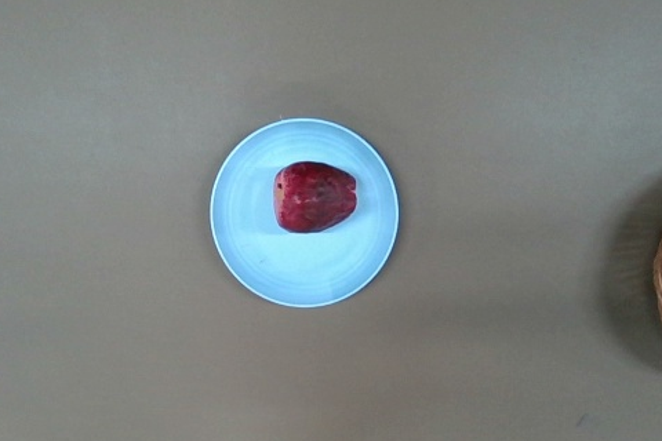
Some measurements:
Question: Is the blue plate located at (257, 255) or the apple located at (312, 196) bigger in real life?
Answer: The blue plate.

Question: To move the apple located at (312, 196) onto the spot where the blue plate located at (257, 255) is, which way and how far in camera left/right, up/down and forward/back?
Answer: 62 millimetres left; 51 millimetres down; 85 millimetres forward.

